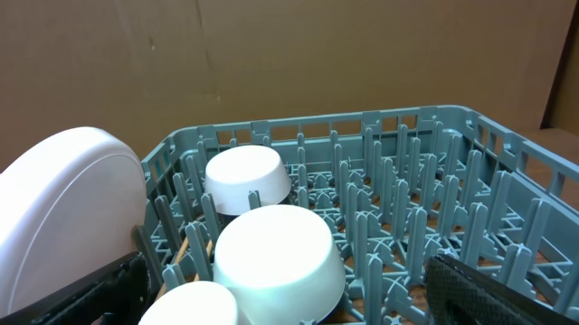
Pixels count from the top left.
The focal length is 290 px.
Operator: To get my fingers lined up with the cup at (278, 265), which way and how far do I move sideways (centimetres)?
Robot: 0.7 cm left
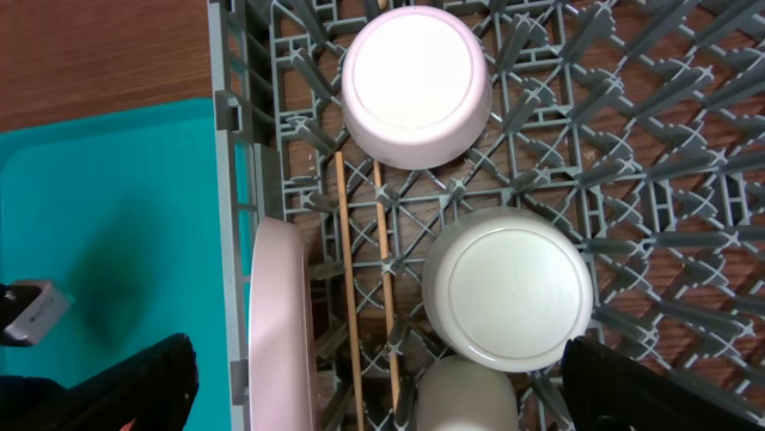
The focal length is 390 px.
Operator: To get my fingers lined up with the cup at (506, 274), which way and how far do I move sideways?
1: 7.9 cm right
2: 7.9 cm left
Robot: 1
